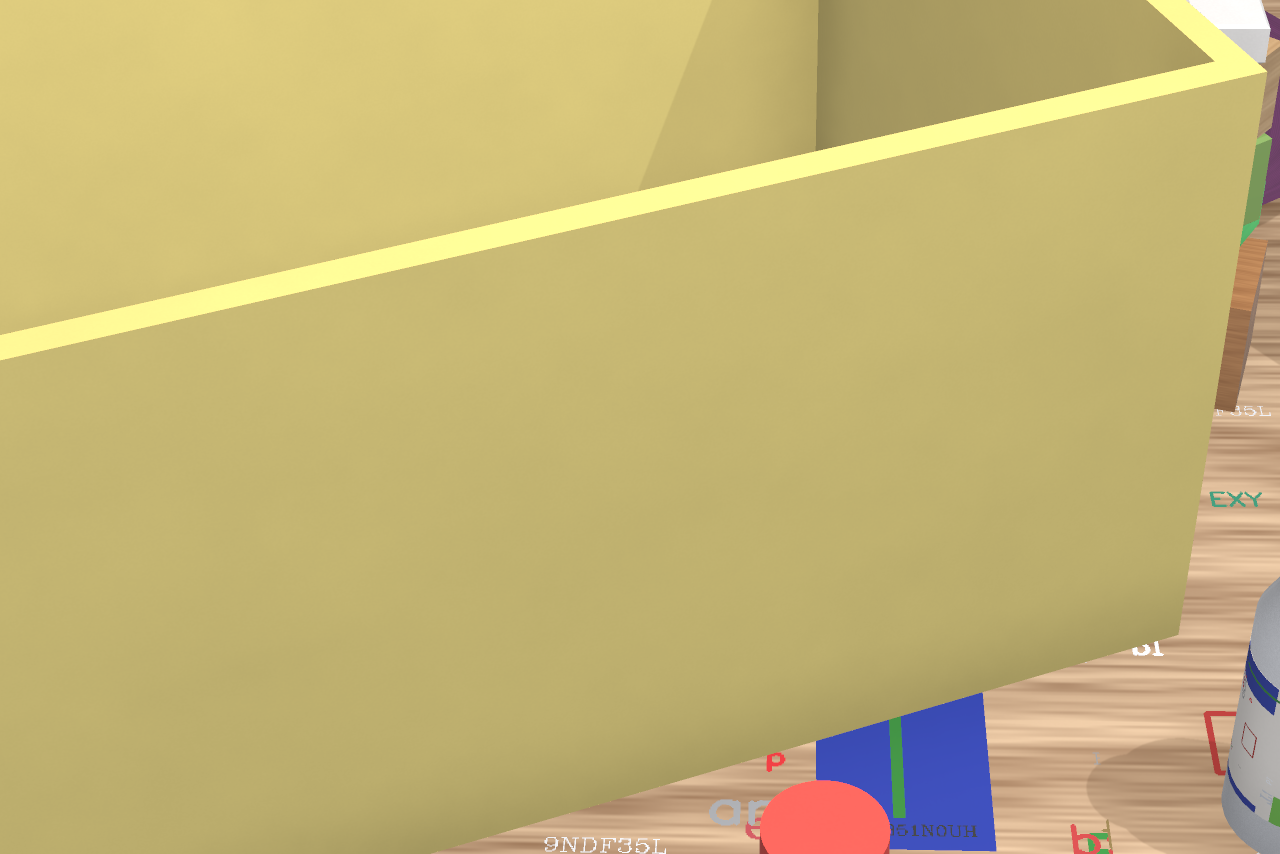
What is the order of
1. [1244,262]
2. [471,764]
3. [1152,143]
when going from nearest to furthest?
[1152,143] → [471,764] → [1244,262]

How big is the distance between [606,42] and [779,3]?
0.07 m

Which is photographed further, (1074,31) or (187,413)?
(1074,31)

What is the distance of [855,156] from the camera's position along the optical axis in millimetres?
627

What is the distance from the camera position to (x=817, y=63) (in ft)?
3.15

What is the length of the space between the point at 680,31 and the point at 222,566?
1.242 ft

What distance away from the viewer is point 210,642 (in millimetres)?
645

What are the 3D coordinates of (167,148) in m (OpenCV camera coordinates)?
(-0.179, -0.105, 0.879)

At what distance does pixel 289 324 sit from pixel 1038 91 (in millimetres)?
298

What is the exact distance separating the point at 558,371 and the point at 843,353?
8.6cm

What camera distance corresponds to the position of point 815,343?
2.155ft

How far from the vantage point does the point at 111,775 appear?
662mm

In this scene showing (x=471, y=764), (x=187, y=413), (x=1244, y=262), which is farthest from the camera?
(x=1244, y=262)

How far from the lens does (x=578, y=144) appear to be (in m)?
0.94

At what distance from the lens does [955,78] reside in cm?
83.2

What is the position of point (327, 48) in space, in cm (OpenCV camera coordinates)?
(-11.8, -14.3, 87.8)

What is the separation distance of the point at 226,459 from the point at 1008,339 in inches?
9.08

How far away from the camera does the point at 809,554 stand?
70.7cm

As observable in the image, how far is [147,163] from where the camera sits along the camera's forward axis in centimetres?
88.0

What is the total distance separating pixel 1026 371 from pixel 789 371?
8.0cm

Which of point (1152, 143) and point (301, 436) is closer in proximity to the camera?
point (301, 436)

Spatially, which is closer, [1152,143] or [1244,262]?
[1152,143]

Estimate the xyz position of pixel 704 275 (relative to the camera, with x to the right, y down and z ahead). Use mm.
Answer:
(17, -41, 628)
